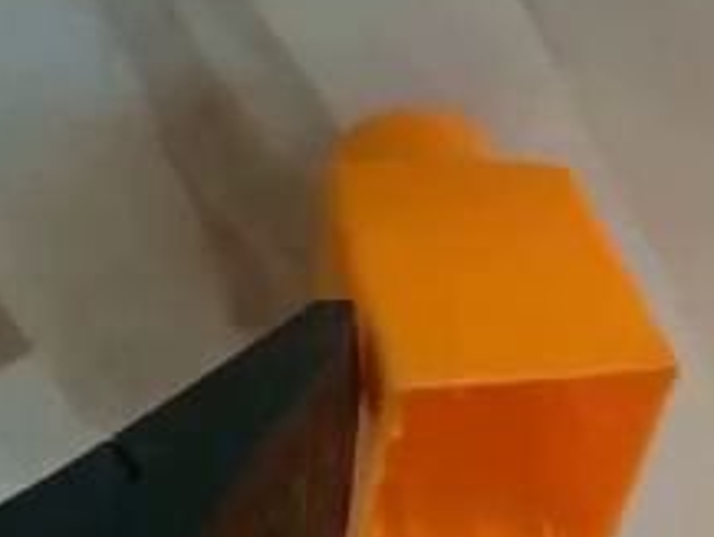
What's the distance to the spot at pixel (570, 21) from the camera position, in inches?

6.3 inches

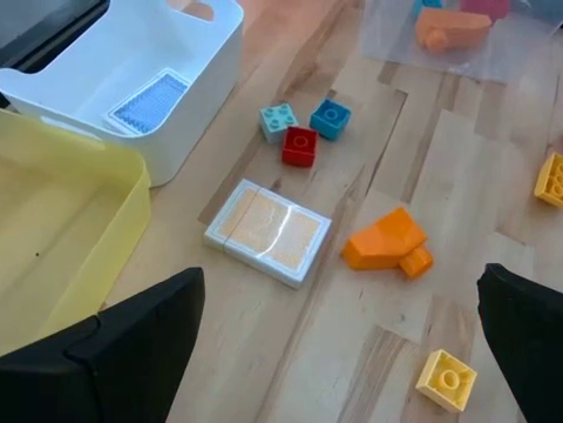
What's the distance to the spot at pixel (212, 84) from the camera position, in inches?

14.3 inches

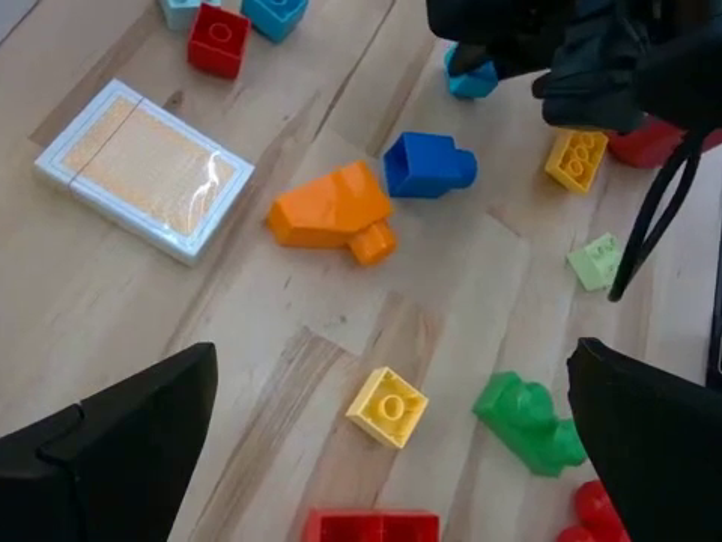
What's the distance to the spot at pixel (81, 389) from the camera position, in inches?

9.1 inches

